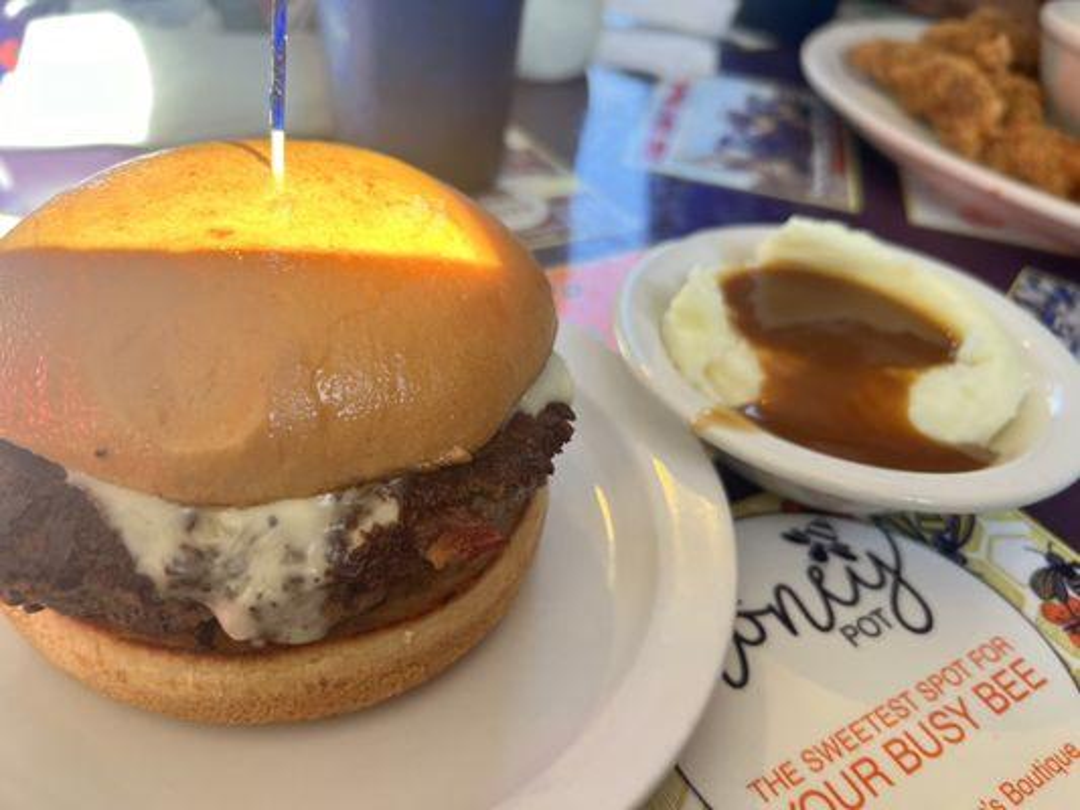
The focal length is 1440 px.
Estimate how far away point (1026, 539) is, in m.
0.369
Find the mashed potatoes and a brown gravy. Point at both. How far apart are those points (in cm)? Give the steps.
Mashed potatoes: pixel (890, 274), depth ≈ 41.2 cm
Brown gravy: pixel (841, 367), depth ≈ 38.6 cm
Gap across the image ≈ 3.4 cm
Depth gap = 41.2 − 38.6 = 2.6 cm
Straight-line distance = √(gap across the image² + depth gap²) = √(3.4² + 2.6²) = 4.3 cm
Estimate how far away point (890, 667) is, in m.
0.331
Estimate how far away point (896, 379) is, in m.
0.384
